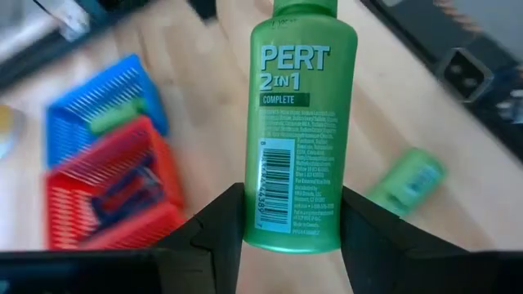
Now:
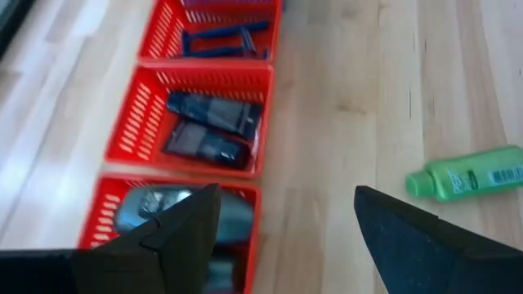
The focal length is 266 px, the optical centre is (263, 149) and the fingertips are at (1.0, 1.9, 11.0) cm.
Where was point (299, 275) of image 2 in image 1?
out of view
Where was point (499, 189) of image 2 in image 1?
[424, 195]
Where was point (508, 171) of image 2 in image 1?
[420, 177]
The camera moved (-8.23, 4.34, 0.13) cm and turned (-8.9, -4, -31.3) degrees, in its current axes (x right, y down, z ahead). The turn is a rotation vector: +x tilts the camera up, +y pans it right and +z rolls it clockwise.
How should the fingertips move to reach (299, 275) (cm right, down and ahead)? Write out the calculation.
Same point in image 1: out of view, so can't triangulate
Estimated depth ≈ 24.6 cm
Right of the camera ≈ 3.3 cm
Down from the camera ≈ 11.8 cm
Offset = (right, down, depth) - fingertips = (3.3, 11.8, 24.6) - (1.0, 1.9, 11.0) = (2.3, 9.9, 13.6) cm
Would the fingertips close on that exact spot? no
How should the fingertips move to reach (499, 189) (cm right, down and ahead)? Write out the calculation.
Same point in image 1: (424, 195)
Lens distortion: small
With the camera's turn undone = (424, 195) rotated by (8.9, 4, 31.3) degrees = (405, 238)
Shift in x = 405 - 499 = -94 px
Pixels from centre = 405 - 263 = 142 px
Depth = (focal length × move right - pixels from centre × move ahead) / shift = (266 × (-8.23) - 142 × 0.13) / (-94) = (-2189.18 - 18.46) / (-94) = -2207.64 / (-94) = 23.5 cm
Right of the camera ≈ 21.2 cm
Down from the camera ≈ 3.6 cm
Offset = (right, down, depth) - fingertips = (21.2, 3.6, 23.5) - (1.0, 1.9, 11.0) = (20.2, 1.7, 12.5) cm
Would the fingertips close on that exact spot? no
